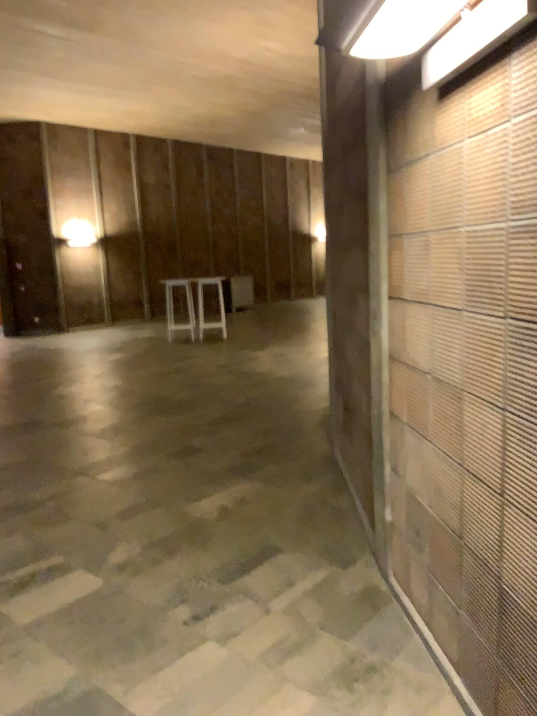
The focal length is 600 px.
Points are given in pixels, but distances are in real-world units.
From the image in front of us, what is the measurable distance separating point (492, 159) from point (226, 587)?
2.16 m

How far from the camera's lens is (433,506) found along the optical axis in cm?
217

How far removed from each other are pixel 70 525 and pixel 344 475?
5.81 feet

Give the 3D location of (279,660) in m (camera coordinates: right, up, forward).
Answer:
(0.04, -1.15, 2.27)

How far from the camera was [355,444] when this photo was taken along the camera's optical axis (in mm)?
3469

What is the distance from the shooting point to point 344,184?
3.75m

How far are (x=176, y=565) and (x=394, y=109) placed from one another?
234 centimetres

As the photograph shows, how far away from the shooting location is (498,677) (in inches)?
69.2

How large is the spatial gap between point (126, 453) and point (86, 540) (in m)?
1.46

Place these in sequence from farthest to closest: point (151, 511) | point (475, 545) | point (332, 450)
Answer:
point (332, 450)
point (151, 511)
point (475, 545)

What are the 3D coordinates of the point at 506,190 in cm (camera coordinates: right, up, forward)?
(61, 43, 154)

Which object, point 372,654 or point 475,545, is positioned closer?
point 475,545

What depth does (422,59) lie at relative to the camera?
1.85 m

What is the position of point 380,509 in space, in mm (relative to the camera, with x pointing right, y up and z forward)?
(527, -729, 2846)

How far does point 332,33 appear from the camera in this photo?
1.71 m

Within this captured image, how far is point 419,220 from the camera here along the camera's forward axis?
84.1 inches

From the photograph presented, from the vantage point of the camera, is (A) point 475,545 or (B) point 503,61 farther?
(A) point 475,545

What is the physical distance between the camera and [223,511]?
3.63m

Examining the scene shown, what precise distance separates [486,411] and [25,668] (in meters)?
1.97

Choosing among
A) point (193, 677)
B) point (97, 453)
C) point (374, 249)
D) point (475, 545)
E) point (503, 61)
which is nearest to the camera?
point (503, 61)

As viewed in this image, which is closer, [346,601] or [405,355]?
[405,355]

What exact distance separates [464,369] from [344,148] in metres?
2.25

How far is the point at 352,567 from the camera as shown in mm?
2914
